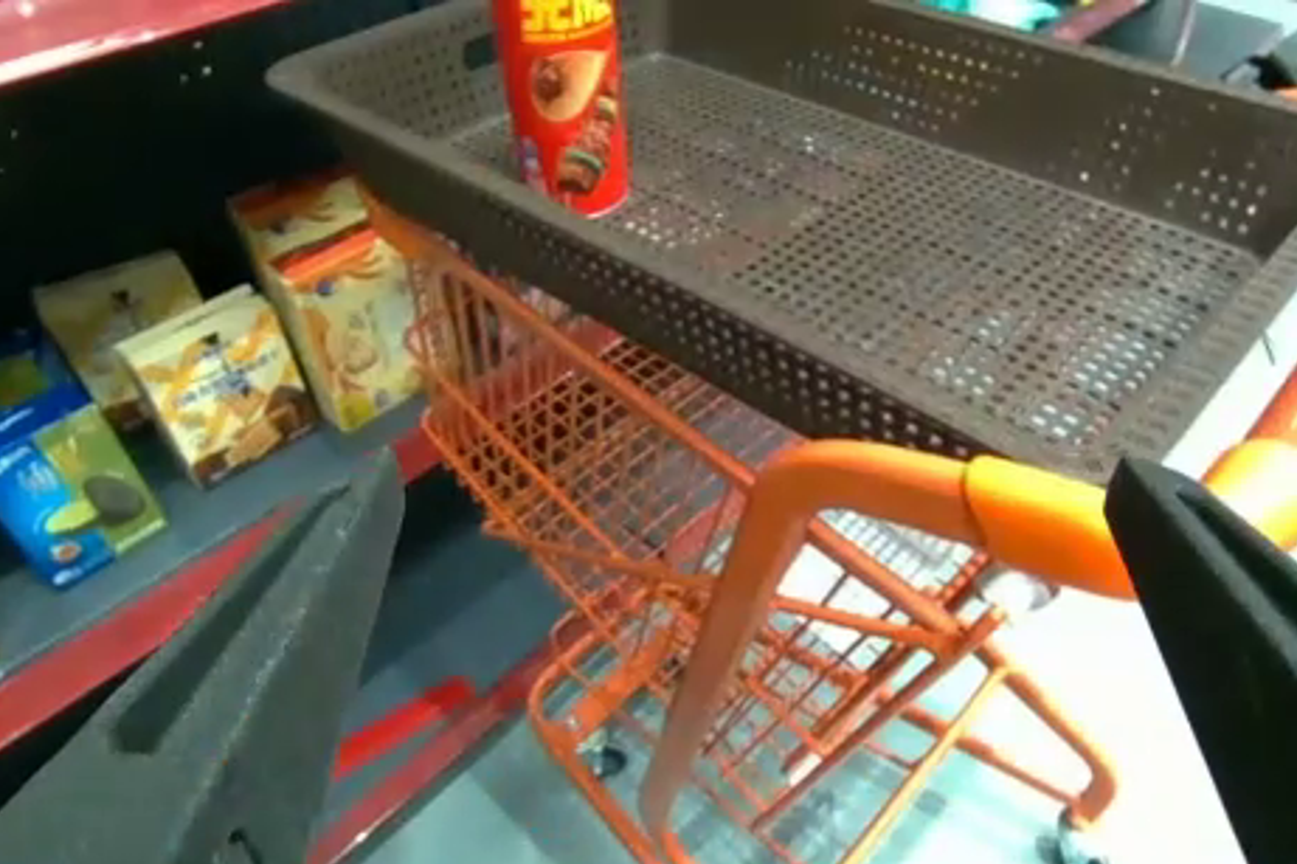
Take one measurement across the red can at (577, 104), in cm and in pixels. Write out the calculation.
Real span ~ 6.0 cm
Endpoints: (514, 112), (620, 99)
Apparent span = sqrt((620 - 514)**2 + (112 - 99)**2) = 107 px
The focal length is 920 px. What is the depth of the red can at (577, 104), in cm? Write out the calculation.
Distance = focal length * real span / apparent span = 920 * 6.0 / 107 = 51.6 cm
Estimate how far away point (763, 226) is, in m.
0.556
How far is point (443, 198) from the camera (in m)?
0.496
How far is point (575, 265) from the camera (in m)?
0.434
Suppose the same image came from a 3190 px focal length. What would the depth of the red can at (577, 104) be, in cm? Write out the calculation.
Distance = focal length * real span / apparent span = 3190 * 6.0 / 107 = 178.9 cm
